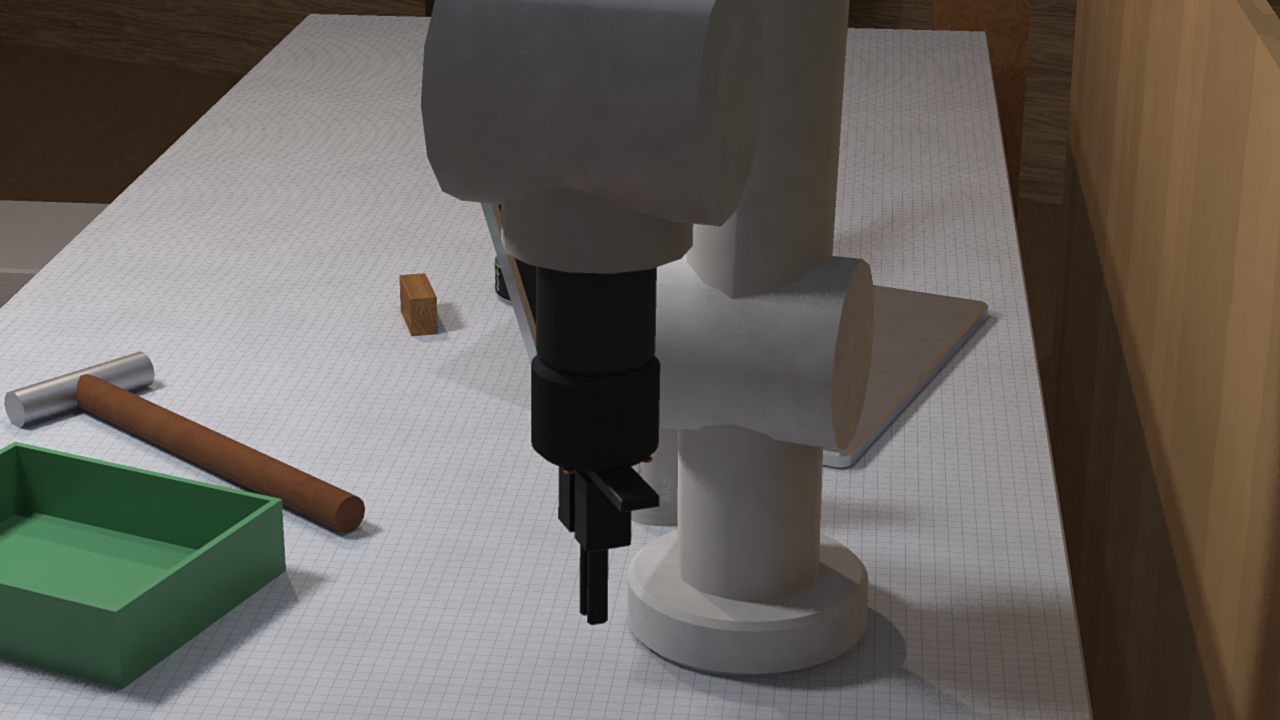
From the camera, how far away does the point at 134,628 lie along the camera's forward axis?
1300 millimetres

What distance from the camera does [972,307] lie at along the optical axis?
1.851 metres

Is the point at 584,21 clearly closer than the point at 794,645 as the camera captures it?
Yes

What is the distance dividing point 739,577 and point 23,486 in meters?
0.495

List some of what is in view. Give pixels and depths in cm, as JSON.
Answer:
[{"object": "block", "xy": [418, 304], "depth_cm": 181.2}, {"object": "hammer", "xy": [180, 436], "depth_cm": 158.4}]

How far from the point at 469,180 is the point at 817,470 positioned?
417 mm

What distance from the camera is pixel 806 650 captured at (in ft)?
4.306

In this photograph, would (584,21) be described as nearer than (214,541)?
Yes

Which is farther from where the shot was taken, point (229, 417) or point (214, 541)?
point (229, 417)

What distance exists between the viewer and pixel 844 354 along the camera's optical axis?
127.1 centimetres

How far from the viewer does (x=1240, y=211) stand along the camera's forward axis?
150.3 cm

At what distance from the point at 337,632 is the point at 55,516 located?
0.826 feet

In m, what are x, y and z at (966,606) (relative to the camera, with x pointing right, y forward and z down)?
(0.197, 1.396, 0.149)

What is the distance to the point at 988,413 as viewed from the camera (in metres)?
1.677

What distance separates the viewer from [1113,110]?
7.588 feet

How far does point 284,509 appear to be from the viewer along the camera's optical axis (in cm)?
152.1

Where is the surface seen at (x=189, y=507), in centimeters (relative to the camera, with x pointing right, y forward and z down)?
(-28.2, 144.9, 9.2)

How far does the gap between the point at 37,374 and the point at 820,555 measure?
26.65 inches
